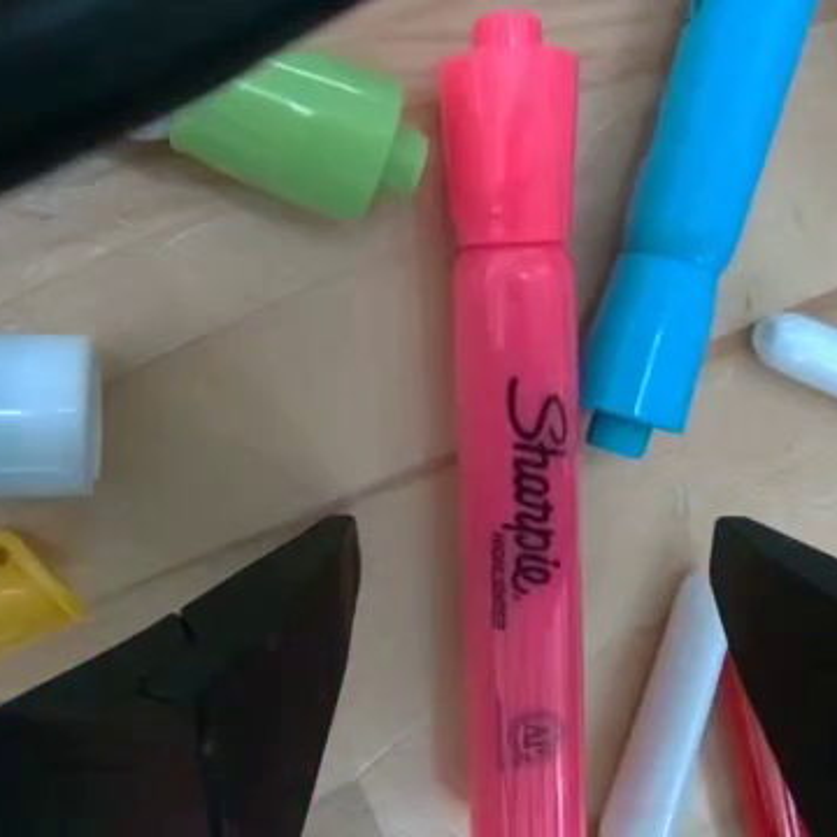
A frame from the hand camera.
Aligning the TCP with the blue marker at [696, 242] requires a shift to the right.
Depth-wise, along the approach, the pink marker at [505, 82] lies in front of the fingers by 0.7 cm.
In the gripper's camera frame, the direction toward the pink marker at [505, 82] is up.
